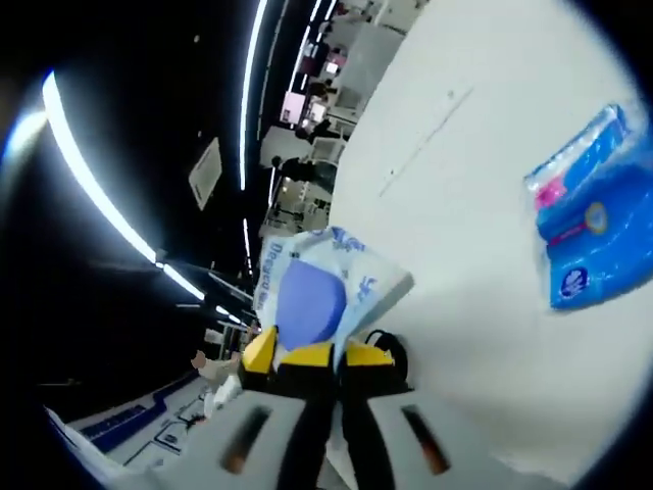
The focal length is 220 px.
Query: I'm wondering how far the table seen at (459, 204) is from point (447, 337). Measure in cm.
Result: 14 cm
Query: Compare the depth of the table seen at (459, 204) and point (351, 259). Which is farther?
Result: The table seen at (459, 204)
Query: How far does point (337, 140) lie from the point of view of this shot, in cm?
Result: 269 cm
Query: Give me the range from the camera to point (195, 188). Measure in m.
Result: 2.64 m
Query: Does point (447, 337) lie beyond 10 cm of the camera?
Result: Yes
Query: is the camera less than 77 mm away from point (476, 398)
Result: No
